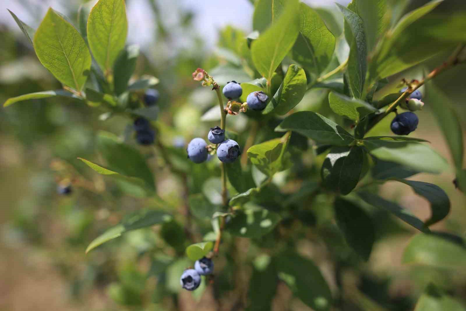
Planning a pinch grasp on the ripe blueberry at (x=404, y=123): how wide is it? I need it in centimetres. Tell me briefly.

Just about 1.5 centimeters.

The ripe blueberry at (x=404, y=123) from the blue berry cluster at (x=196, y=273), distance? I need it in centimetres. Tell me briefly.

I get 13.9 centimeters.

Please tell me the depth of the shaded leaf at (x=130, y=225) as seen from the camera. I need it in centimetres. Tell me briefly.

Roughly 19.4 centimeters.

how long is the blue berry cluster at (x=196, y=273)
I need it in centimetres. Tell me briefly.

2.3 centimeters, roughly.

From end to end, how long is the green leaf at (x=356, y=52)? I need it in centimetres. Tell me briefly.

Estimated 4.2 centimeters.

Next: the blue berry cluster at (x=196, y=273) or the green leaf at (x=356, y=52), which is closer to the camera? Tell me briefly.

The green leaf, by the look of it.

